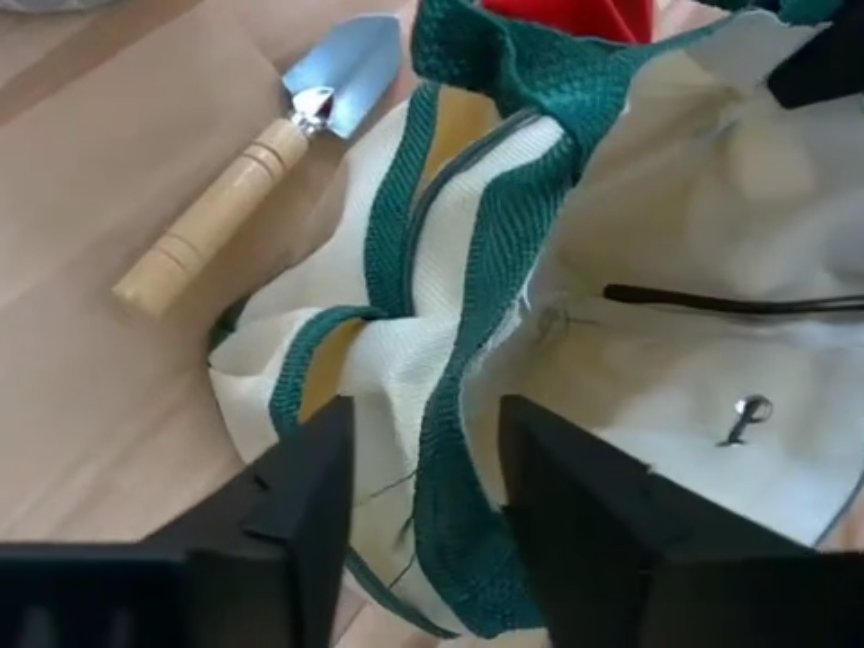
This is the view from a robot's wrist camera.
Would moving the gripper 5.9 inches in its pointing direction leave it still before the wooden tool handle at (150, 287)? no
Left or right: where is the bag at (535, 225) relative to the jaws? right
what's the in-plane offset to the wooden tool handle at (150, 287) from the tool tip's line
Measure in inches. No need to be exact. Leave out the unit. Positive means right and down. (-3, 0)
